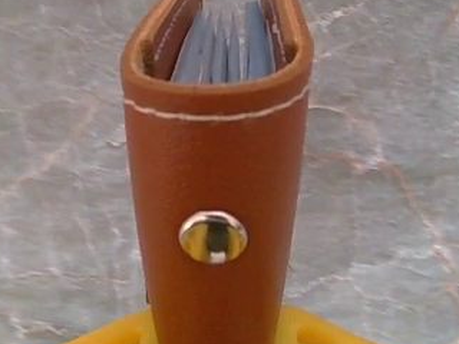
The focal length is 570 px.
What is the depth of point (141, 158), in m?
0.06
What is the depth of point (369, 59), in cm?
19.7
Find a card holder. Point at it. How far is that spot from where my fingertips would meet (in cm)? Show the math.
Where the fingertips would meet: pixel (216, 340), depth ≈ 9.4 cm
Card holder: pixel (214, 126), depth ≈ 5.2 cm
Forward = object depth − fingertip depth = 5.2 − 9.4 = -4.2 cm
Right of the fingertips ≈ -0.1 cm
Down from the fingertips ≈ -3.5 cm
Total distance = √(forward² + right² + down²) = √((-4.2)² + (-0.1)² + (-3.5)²) = 5.5 cm
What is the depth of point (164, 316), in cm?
6.4
